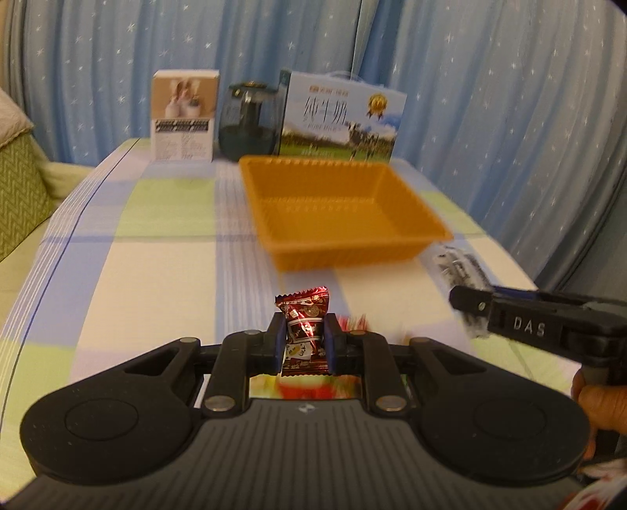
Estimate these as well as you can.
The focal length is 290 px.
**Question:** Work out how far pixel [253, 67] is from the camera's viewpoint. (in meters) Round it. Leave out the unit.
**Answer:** 0.74

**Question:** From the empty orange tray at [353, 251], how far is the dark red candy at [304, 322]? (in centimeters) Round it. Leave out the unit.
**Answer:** 21

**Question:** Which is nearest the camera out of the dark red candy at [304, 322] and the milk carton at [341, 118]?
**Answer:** dark red candy

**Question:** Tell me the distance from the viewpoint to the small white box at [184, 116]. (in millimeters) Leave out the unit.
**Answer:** 500

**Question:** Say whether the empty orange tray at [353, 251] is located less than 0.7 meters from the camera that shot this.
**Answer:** Yes

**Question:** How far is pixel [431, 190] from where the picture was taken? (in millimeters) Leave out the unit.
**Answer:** 662

